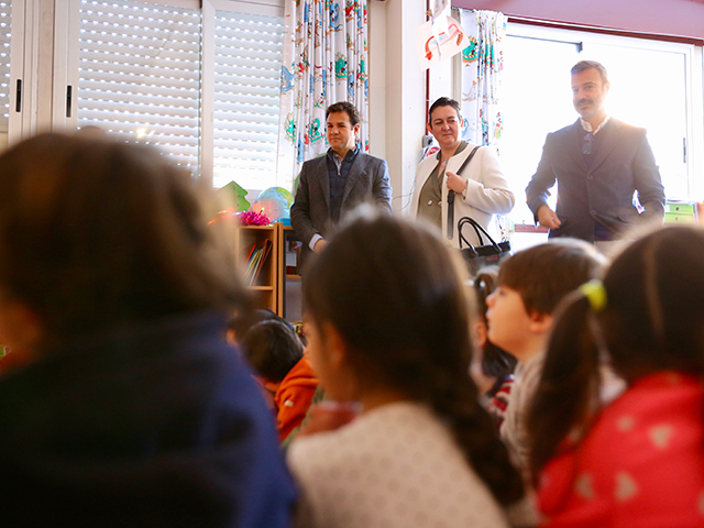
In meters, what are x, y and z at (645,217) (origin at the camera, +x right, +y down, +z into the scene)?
(1.13, -0.18, 2.38)

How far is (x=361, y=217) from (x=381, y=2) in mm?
3852

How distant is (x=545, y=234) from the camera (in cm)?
452

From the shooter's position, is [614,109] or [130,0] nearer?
[130,0]

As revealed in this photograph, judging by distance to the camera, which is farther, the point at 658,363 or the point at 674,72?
the point at 674,72

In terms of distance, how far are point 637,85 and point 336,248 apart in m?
4.83

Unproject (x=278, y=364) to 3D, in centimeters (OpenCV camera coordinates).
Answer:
(-20, 28, 170)

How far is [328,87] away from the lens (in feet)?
12.8

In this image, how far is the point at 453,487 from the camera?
2.05ft

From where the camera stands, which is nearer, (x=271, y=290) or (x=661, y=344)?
(x=661, y=344)

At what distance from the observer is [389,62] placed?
4168mm

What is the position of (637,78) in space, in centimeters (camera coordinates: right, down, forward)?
(220, -143, 477)

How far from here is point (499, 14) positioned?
13.9ft

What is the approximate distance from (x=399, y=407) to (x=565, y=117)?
14.7ft

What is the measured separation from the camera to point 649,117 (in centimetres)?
482

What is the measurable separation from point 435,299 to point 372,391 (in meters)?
0.13

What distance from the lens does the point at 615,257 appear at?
72 cm

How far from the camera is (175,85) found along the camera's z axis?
3.84m

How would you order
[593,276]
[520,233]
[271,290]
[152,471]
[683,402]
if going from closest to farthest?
[152,471] → [683,402] → [593,276] → [271,290] → [520,233]

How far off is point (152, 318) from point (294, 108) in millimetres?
3511

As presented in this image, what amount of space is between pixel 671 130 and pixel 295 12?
10.0 ft

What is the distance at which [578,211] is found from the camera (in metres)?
2.50

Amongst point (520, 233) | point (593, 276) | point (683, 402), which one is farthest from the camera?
point (520, 233)
